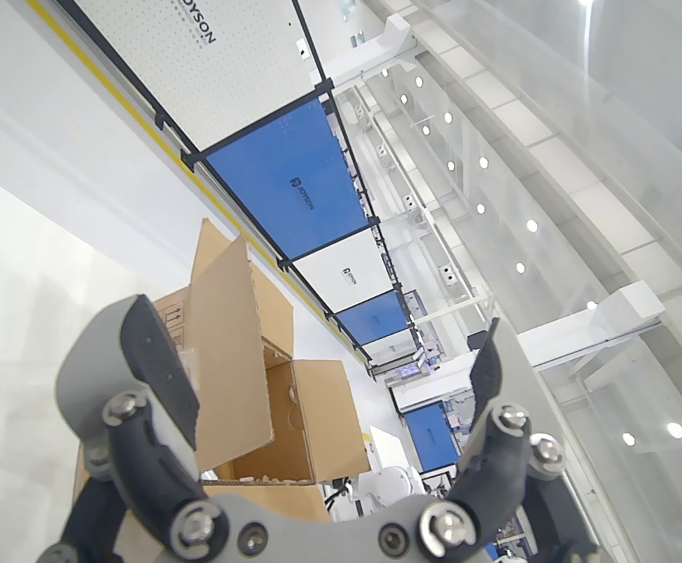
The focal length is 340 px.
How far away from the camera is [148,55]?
187.6cm

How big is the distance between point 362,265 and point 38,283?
3664mm

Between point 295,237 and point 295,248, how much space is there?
186 mm

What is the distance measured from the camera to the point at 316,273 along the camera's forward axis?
395.0 centimetres

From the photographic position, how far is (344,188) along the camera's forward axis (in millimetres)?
3039

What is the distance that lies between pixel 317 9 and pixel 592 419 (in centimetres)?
959.0

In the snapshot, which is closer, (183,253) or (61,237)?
(61,237)

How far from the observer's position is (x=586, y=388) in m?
6.097

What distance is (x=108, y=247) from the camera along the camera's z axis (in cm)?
139.4

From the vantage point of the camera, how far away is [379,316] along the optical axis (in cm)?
505.3

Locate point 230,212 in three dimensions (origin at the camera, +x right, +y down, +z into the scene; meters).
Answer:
(-0.955, -0.602, 2.896)

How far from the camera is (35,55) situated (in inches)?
54.84

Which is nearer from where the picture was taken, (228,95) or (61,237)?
(61,237)

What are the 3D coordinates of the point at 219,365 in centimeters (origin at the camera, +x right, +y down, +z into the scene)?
(-12.0, 8.3, 32.0)

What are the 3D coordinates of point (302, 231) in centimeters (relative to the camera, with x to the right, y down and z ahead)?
(-37.6, -49.8, 336.1)

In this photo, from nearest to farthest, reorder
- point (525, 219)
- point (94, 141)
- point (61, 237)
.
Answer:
point (61, 237), point (94, 141), point (525, 219)

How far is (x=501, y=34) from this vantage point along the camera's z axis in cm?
564.5

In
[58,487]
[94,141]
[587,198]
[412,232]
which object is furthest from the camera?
[412,232]

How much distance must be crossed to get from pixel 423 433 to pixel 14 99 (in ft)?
21.950

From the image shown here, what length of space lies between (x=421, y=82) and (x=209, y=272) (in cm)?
852.4

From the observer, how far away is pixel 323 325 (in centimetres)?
452.2

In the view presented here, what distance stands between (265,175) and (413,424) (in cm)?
538.3

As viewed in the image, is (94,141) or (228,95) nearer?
(94,141)
